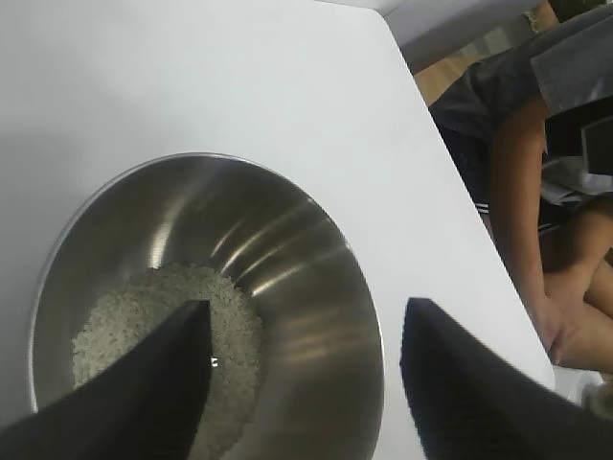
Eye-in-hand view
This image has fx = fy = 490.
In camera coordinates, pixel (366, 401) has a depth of 0.329 m.
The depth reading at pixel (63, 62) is 0.371 m.
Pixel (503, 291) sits 0.701 m from the camera.
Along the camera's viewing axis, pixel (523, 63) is 1.039 m out.
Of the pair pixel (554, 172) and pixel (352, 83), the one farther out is pixel (554, 172).
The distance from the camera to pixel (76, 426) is 0.066 m.
